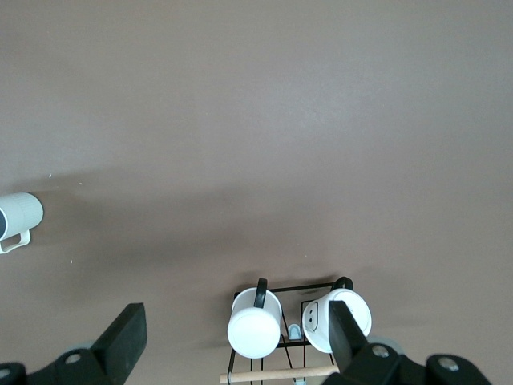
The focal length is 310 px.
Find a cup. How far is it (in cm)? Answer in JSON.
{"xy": [20, 208], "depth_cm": 57.9}
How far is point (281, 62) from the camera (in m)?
0.573
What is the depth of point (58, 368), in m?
0.099
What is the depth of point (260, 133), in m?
0.598
